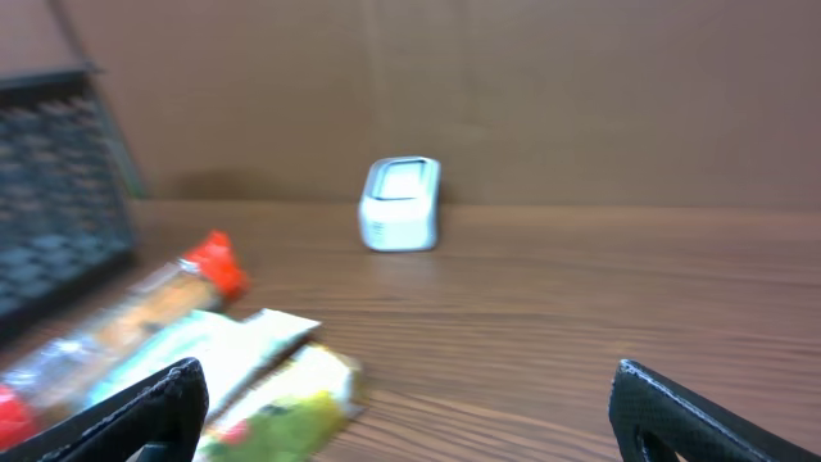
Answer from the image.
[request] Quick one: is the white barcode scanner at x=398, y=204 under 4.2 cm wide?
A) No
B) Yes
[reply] A
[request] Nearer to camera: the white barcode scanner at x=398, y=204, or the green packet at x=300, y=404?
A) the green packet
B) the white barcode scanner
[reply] A
